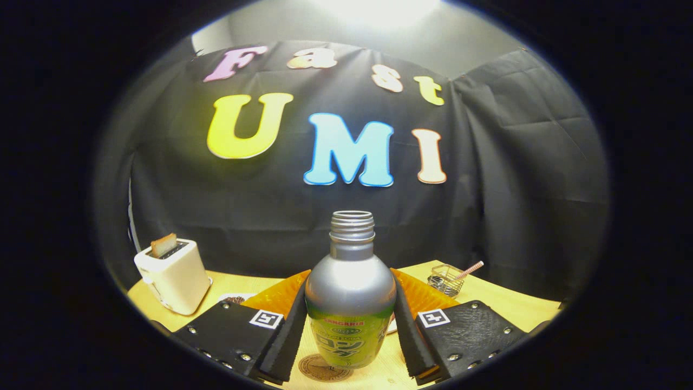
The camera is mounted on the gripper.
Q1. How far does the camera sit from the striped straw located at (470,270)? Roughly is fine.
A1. 0.35 metres.

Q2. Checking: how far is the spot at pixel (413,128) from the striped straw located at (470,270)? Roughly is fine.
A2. 0.68 metres.

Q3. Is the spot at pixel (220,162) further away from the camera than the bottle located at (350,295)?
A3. Yep.

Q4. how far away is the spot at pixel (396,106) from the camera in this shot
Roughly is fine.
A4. 0.68 metres.

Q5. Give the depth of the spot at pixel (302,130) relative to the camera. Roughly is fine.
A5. 0.56 metres.

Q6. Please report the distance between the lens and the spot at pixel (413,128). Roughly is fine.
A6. 0.71 metres.

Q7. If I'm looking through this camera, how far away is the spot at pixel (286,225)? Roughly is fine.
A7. 0.56 metres.

